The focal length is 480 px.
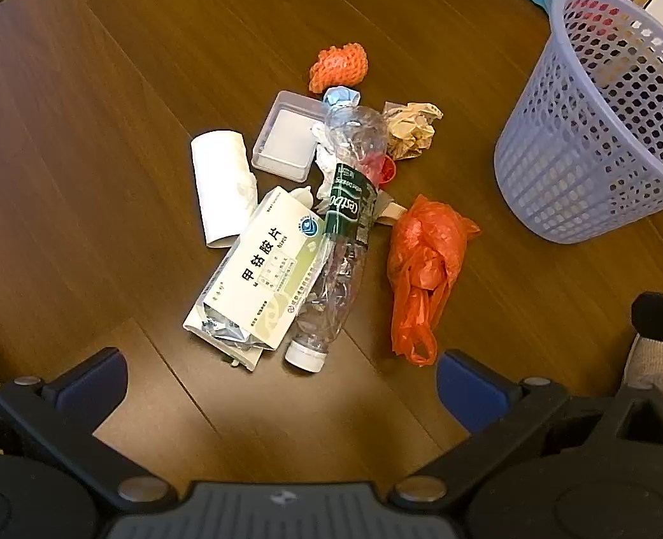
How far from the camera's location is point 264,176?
419mm

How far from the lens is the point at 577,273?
17.82 inches

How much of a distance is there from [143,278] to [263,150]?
6.16 inches

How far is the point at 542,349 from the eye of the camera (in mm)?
416

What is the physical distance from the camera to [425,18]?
528mm

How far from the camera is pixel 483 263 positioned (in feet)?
1.42

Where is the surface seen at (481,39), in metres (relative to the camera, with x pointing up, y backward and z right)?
(0.289, -0.535, 0.197)

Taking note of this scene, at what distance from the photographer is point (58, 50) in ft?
1.40

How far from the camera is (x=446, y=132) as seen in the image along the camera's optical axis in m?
0.47

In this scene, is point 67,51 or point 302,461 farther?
point 67,51

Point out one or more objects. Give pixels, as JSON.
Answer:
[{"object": "lilac mesh basket", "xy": [614, 119]}, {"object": "crumpled brown paper", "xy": [413, 126]}, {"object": "orange plastic bag", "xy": [426, 268]}, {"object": "white medicine box", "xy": [260, 273]}, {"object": "orange foam net", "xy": [339, 65]}, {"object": "clear plastic lid", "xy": [286, 134]}]

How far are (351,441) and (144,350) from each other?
0.18m

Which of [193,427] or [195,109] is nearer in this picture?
[193,427]

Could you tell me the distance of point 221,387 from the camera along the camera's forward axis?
1.178ft

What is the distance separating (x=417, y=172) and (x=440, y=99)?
105mm

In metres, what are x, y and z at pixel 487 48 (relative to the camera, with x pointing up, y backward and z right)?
(0.276, -0.531, 0.203)
